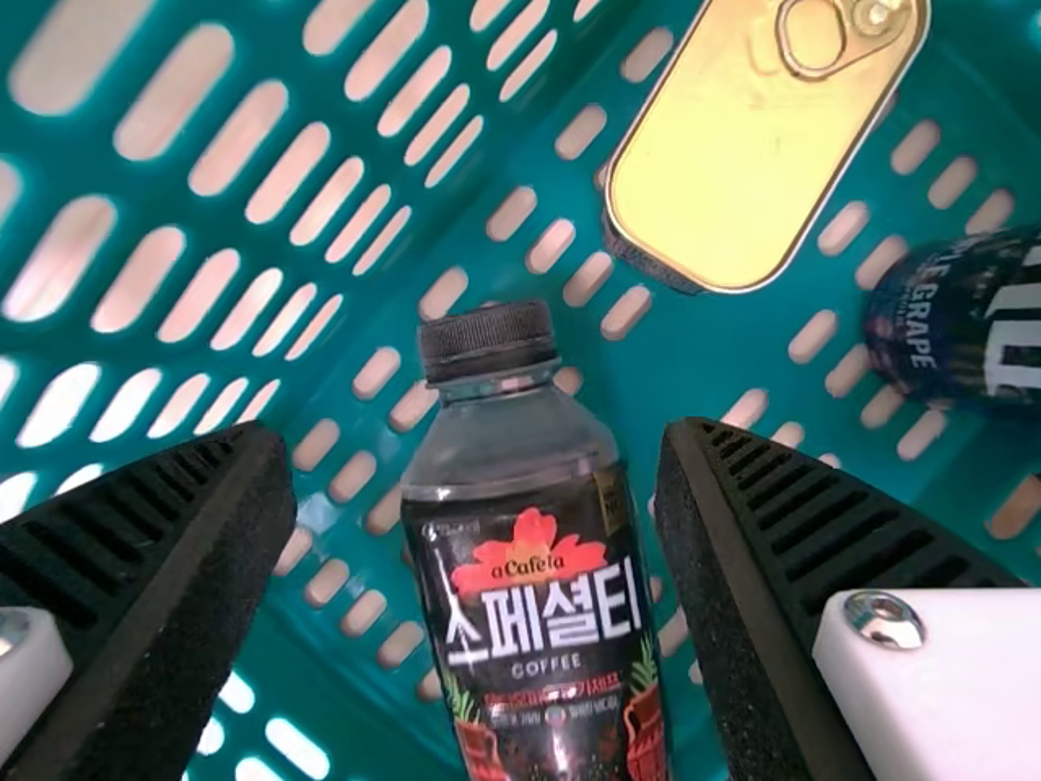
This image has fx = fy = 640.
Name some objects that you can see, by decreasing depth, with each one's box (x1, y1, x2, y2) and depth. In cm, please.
- gold tin can: [605, 0, 930, 293]; 17.3 cm
- dark grape drink can: [864, 226, 1041, 415]; 16.9 cm
- green plastic basket: [0, 0, 1041, 781]; 12.5 cm

